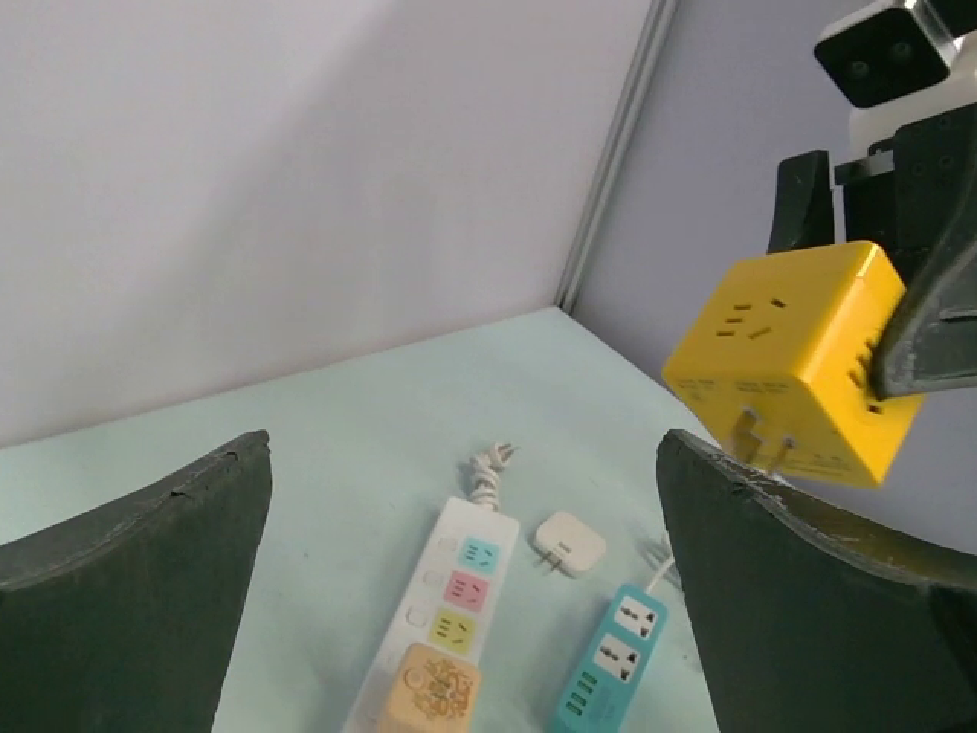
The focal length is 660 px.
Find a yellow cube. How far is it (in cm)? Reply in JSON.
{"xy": [764, 373], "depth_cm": 20.3}
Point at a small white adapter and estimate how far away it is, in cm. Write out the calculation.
Pixel: (567, 541)
Opposite edges: (539, 527), (592, 565)
Span in pixels = √((592 − 539)² + (565 − 527)²) = 65 px
Physical span ≈ 6.4 cm
Distance = focal length × physical span / span in pixels = 660 × 6.4 / 65 = 65.0 cm
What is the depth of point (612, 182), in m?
0.978
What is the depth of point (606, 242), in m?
1.029
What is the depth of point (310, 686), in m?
0.513
